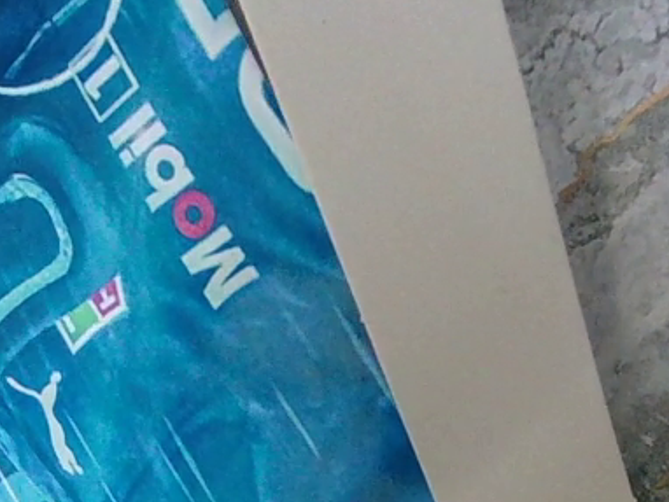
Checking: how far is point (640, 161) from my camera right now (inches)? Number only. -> 3.5
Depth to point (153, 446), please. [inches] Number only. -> 5.3
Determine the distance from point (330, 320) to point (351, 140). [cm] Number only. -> 3.4
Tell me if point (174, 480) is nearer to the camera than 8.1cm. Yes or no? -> No.
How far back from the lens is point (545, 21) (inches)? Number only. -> 3.7
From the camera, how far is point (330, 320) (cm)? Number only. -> 11.2
